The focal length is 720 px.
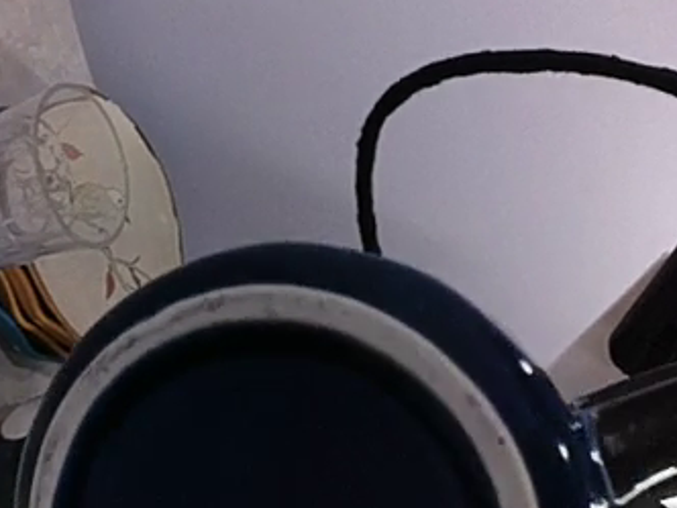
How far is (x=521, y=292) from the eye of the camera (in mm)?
746

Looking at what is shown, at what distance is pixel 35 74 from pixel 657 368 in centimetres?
54.5

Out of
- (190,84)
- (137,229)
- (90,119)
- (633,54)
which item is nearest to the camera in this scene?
(90,119)

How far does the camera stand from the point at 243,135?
0.738 m

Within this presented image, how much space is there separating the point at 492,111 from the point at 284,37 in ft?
0.728

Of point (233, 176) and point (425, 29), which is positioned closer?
point (425, 29)

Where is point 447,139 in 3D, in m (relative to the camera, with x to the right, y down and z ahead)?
(0.110, -0.115, 0.715)

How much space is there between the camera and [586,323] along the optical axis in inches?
29.38

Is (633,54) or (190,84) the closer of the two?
(633,54)

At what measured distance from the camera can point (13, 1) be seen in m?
0.540

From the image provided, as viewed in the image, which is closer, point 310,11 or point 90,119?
point 90,119

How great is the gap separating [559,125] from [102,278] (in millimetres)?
465

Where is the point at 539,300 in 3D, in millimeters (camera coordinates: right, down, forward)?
(213, 49, 746)

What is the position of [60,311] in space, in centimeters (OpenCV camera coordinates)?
(-17.5, 3.5, 42.9)

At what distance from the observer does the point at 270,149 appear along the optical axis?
0.739 meters

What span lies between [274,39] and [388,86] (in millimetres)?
125

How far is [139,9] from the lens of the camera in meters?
0.715

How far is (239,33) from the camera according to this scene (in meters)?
0.711

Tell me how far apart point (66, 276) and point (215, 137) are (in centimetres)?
32.6

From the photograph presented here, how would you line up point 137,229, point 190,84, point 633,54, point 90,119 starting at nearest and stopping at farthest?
point 90,119, point 137,229, point 633,54, point 190,84

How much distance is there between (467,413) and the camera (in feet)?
0.256

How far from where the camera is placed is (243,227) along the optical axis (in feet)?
2.504

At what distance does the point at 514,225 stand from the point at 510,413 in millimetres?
674
